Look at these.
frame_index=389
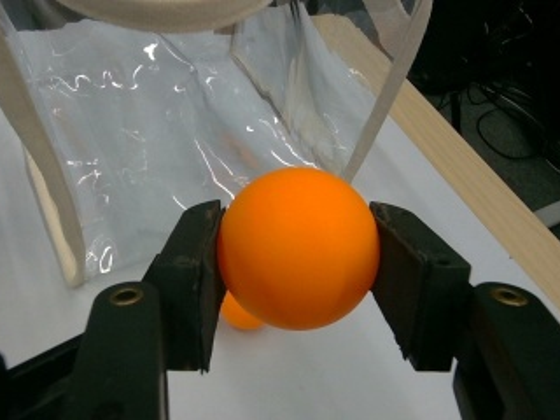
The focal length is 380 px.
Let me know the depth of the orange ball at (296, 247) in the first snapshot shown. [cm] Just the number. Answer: 7.0
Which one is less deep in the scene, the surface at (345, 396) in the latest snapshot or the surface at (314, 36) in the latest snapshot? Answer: surface at (345, 396) in the latest snapshot
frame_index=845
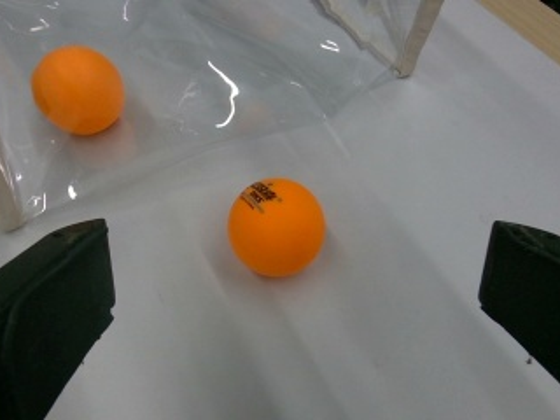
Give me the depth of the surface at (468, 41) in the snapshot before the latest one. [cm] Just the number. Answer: 142.6
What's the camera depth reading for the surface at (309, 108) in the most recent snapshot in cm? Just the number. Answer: 21.8
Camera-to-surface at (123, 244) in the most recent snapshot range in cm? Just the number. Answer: 16.5
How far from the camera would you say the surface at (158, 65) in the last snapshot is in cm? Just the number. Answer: 22.0
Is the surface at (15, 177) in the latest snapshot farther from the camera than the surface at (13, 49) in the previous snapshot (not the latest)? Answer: yes
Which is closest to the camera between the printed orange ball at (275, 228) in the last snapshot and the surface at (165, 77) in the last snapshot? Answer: printed orange ball at (275, 228) in the last snapshot
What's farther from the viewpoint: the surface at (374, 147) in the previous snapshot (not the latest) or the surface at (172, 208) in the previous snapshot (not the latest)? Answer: surface at (374, 147) in the previous snapshot (not the latest)
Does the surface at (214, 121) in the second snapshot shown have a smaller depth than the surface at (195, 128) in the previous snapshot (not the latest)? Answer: yes
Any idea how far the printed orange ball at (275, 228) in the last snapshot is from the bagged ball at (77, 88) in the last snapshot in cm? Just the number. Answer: 10.9
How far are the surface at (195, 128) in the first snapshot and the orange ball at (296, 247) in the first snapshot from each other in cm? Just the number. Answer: 29.9
